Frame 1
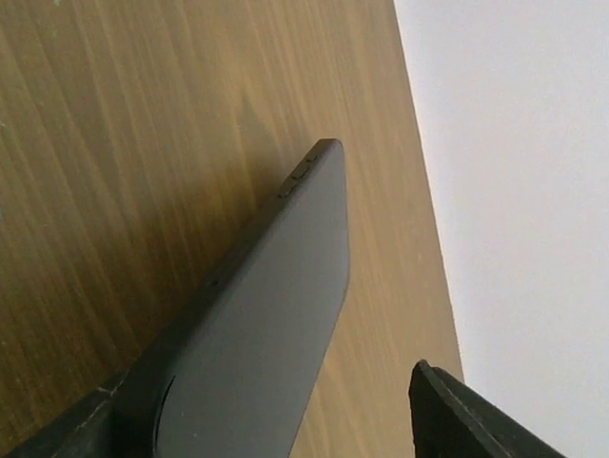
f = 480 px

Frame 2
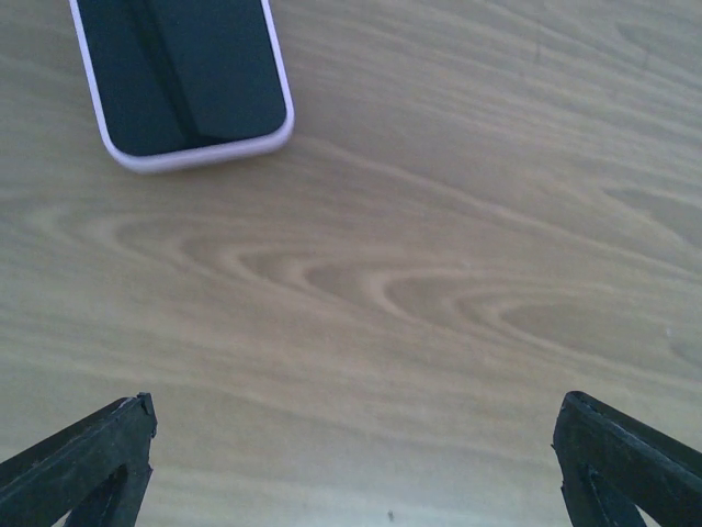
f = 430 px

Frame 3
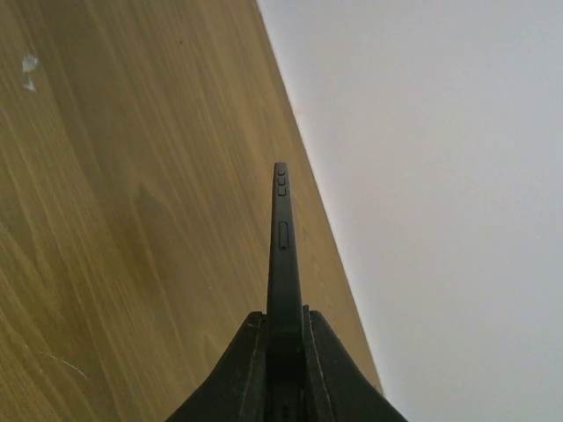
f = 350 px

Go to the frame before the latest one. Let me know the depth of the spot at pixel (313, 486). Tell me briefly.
That's 17.9 centimeters.
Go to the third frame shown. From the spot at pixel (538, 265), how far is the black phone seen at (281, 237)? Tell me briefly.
~36.6 centimeters
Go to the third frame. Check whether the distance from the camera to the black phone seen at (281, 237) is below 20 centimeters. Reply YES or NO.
YES
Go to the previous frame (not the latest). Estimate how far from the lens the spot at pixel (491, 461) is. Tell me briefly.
Somewhere near 19.5 centimeters.
